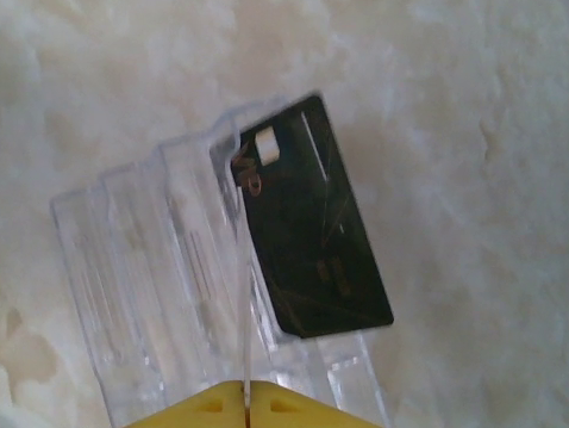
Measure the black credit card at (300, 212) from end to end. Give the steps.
Real size ≈ 8.4 cm
Opposite edges: (269, 116), (339, 333)
Size in pixels = √((339 - 269)² + (333 - 116)²) = 228 px
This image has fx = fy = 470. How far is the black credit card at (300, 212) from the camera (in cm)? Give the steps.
Depth = focal length × real size / size in pixels = 470 × 8.4 / 228 = 17.3 cm
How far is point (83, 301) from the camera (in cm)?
23.9
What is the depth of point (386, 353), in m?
0.27
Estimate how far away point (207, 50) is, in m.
0.28
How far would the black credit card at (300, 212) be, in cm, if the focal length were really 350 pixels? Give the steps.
Depth = focal length × real size / size in pixels = 350 × 8.4 / 228 = 12.9 cm
